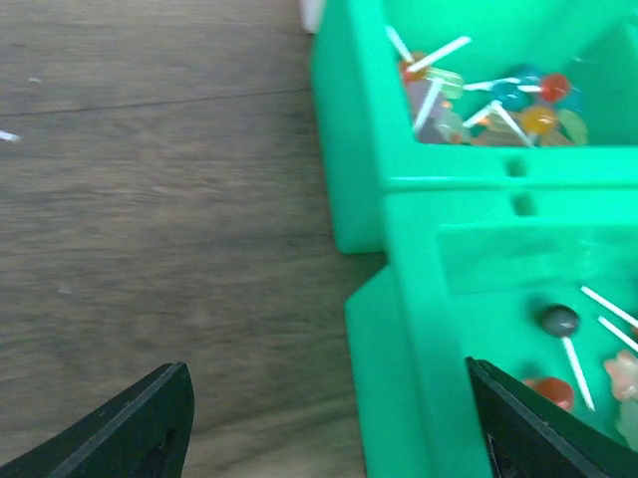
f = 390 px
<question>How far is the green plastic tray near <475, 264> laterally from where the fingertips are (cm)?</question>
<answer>Right 5.1cm</answer>
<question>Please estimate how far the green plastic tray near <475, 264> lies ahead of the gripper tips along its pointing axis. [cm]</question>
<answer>Approximately 4.5cm</answer>
